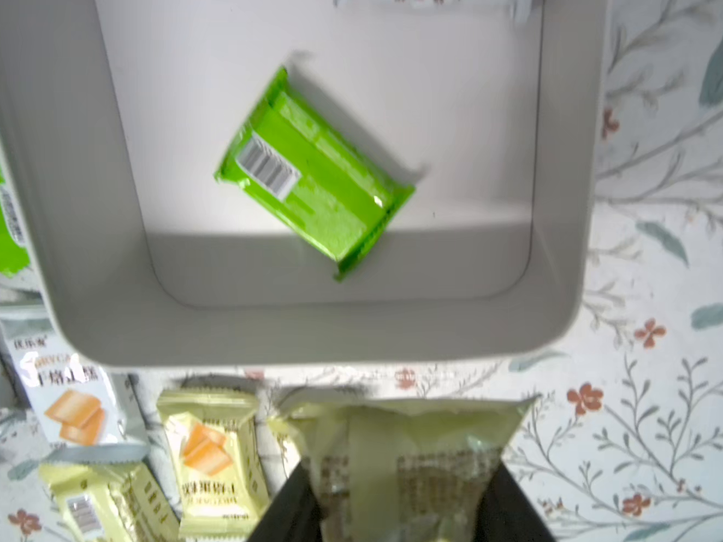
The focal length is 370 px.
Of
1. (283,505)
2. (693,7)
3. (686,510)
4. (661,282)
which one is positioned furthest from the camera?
(686,510)

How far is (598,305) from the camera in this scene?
0.575 ft

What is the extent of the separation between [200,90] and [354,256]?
3.76 inches

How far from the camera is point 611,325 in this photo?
0.18 metres

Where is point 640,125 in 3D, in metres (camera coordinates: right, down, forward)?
(0.126, -0.061, 0.149)

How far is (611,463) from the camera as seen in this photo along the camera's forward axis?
20.1 cm

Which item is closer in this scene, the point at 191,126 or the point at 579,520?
the point at 191,126

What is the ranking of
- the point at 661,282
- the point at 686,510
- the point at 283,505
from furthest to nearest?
the point at 686,510
the point at 661,282
the point at 283,505

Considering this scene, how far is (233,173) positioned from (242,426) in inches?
4.73

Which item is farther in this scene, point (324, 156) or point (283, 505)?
point (324, 156)

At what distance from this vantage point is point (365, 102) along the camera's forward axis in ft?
0.53

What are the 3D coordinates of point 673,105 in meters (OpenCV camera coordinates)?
(0.139, -0.069, 0.145)

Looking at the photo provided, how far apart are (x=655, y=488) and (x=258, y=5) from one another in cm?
31.4

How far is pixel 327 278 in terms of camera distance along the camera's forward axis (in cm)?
18.6

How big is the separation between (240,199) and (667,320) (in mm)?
222

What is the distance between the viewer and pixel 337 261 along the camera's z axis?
16.8 centimetres

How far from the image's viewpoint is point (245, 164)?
0.16 meters

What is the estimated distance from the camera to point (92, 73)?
0.16 metres

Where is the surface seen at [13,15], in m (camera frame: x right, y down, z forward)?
(-0.113, -0.079, 0.131)

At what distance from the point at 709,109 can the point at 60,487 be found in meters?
0.37

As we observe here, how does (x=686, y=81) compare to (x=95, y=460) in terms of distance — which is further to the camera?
(x=95, y=460)

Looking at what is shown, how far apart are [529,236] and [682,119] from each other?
8.2cm

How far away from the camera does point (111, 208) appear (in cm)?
17.1
